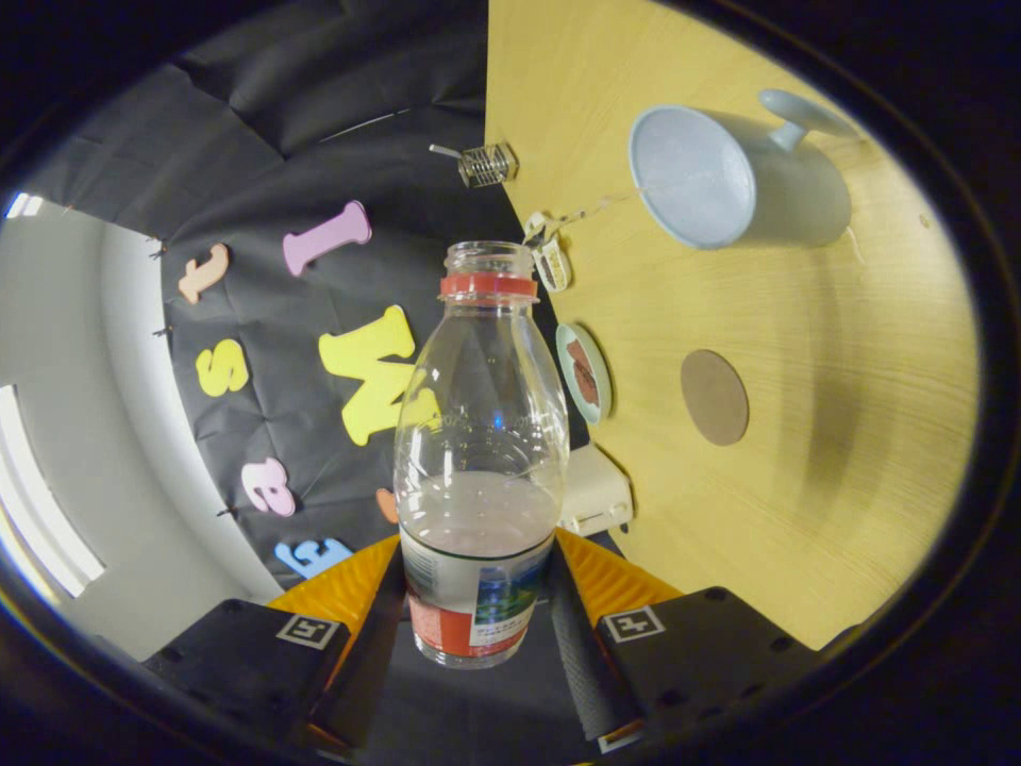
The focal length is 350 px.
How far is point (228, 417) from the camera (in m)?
1.081
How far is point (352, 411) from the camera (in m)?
0.946
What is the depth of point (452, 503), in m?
0.095
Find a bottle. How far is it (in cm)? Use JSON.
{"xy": [482, 437], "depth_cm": 9.3}
